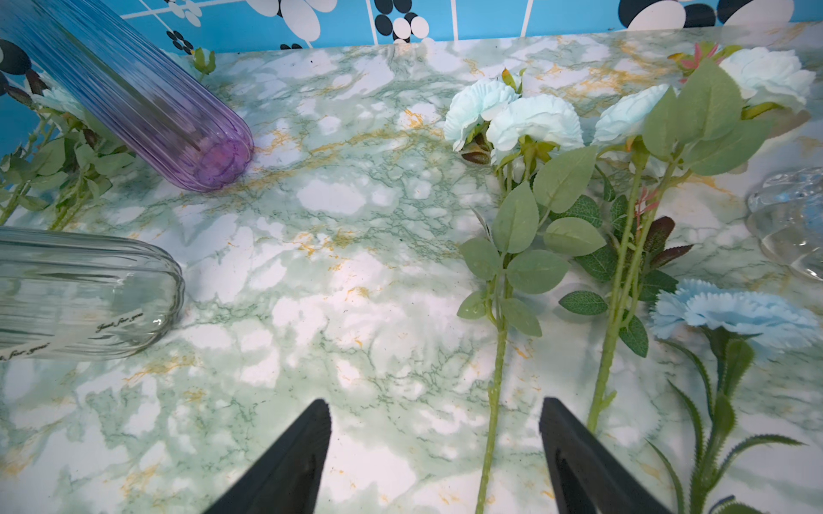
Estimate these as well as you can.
### Work out how the tool tip must move in its own frame to touch the purple vase.
A: left 27.1 centimeters, down 10.1 centimeters and forward 22.6 centimeters
B: left 27.1 centimeters, up 10.1 centimeters and forward 22.6 centimeters
C: right 27.1 centimeters, up 10.1 centimeters and forward 22.6 centimeters
D: right 27.1 centimeters, down 10.1 centimeters and forward 22.6 centimeters
B

### From fingertips to the blue bloom at (747, 313), what's the distance?
A: 71.8 centimeters
B: 36.7 centimeters
C: 140.3 centimeters
D: 18.8 centimeters
D

